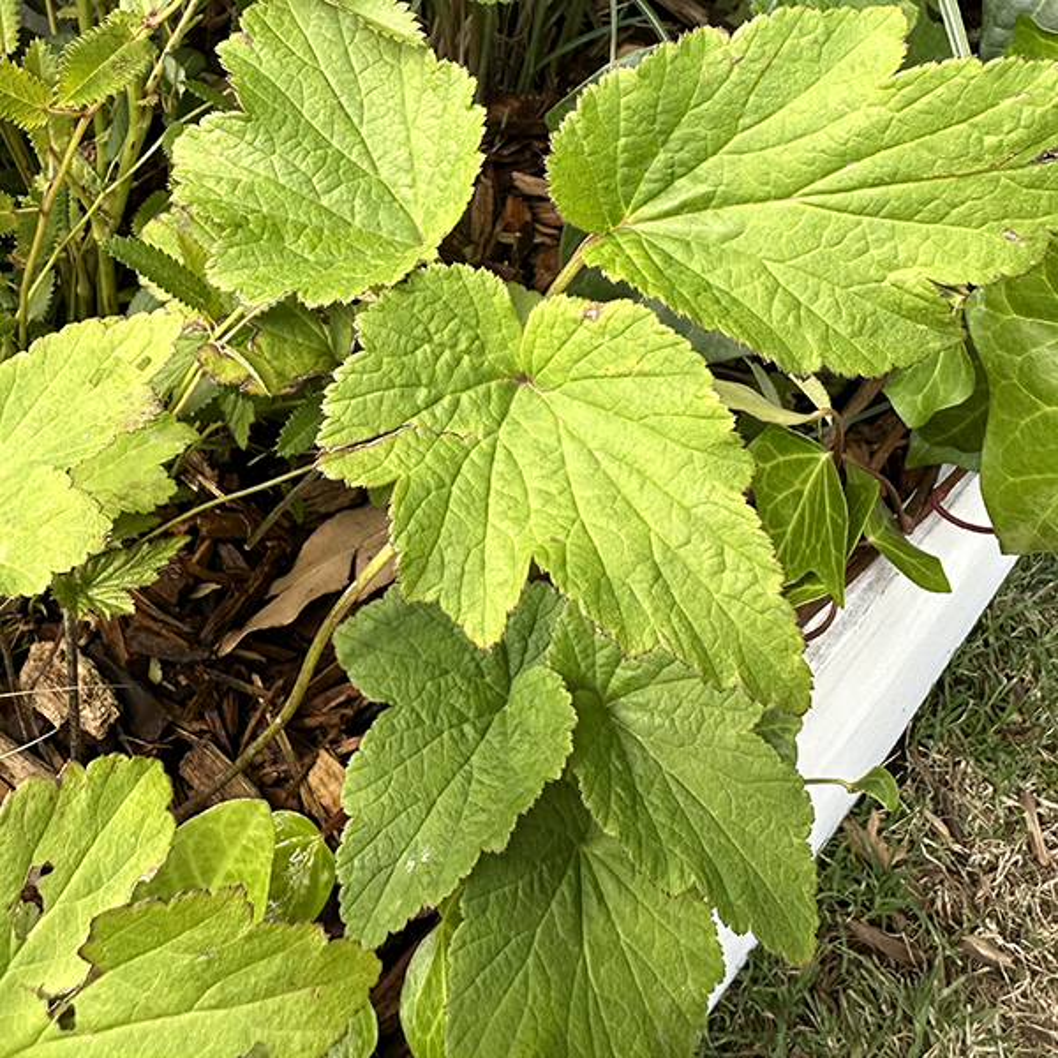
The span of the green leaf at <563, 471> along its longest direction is 0.132 meters.
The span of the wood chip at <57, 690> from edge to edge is 0.022 meters.
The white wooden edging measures 0.042 meters across.
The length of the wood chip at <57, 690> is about 0.033 meters.
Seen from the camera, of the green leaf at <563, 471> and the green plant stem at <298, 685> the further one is the green plant stem.
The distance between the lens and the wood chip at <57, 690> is 0.461 meters.
